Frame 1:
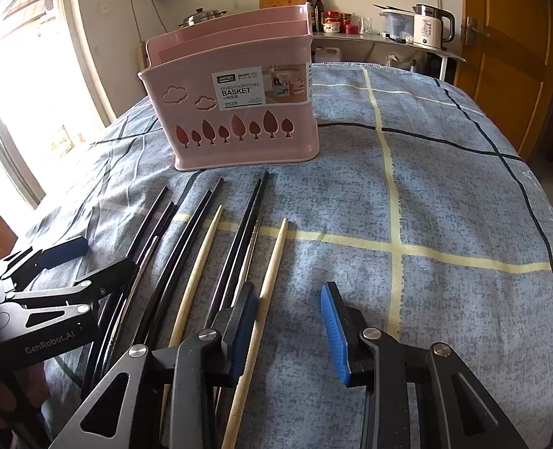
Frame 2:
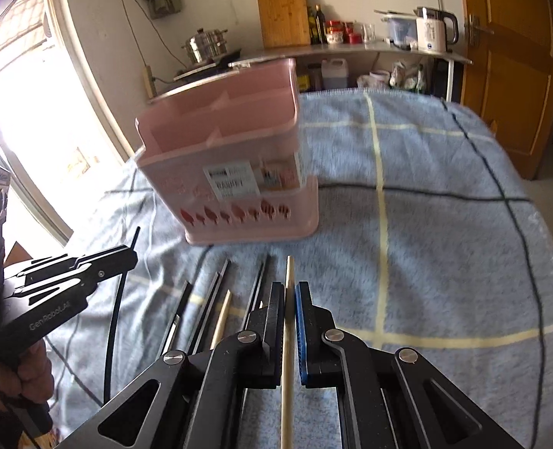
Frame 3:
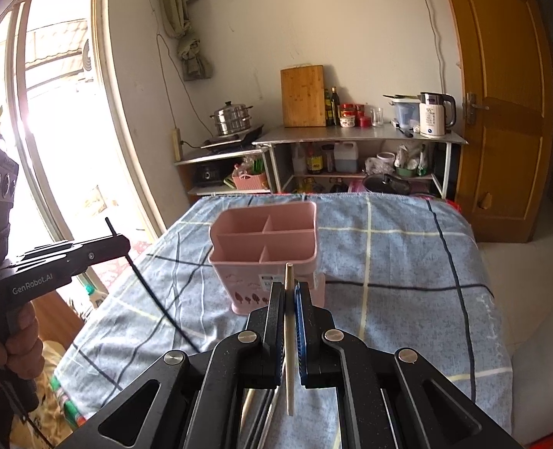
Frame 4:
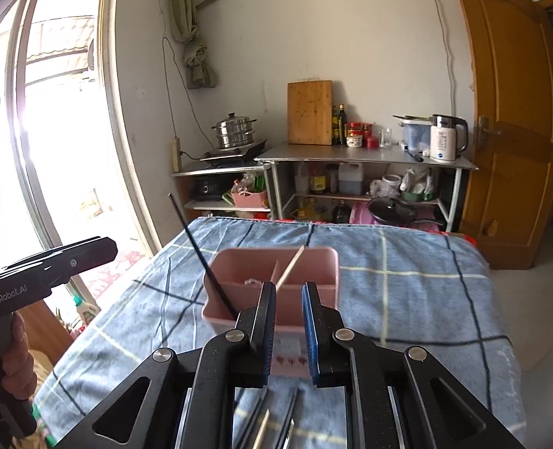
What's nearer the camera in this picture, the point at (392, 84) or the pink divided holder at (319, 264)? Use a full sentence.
Looking at the point at (392, 84) and the pink divided holder at (319, 264), what sits nearer the lens is the pink divided holder at (319, 264).
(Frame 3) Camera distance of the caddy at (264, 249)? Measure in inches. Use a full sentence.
The distance from the camera to the caddy at (264, 249) is 12.7in.
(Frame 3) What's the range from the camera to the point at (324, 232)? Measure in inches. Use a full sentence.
Seen from the camera, the point at (324, 232) lies at a depth of 19.6in.
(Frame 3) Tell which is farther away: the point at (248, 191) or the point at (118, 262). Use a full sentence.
Comparing how far the point at (248, 191) and the point at (118, 262) are from the camera, the farther is the point at (118, 262).
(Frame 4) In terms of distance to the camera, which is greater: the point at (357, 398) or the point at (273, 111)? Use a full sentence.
Of the pair the point at (357, 398) and the point at (273, 111), the one farther out is the point at (273, 111).
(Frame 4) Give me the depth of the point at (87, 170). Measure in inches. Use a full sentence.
From where the picture was taken, the point at (87, 170) is about 101.2in away.
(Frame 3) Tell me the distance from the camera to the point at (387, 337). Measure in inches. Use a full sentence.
The camera sees the point at (387, 337) at a depth of 10.4in.
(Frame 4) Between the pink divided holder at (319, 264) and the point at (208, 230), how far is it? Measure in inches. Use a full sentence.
A straight line from the point at (208, 230) to the pink divided holder at (319, 264) would be 17.5in long.
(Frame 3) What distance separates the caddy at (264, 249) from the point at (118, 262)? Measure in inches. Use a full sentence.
From the caddy at (264, 249) to the point at (118, 262) it is 82.7in.
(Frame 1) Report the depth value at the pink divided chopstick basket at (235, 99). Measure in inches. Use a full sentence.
The distance between the lens and the pink divided chopstick basket at (235, 99) is 6.6in.
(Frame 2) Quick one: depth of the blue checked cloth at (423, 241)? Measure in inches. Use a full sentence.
Looking through the camera, the blue checked cloth at (423, 241) is about 7.1in away.
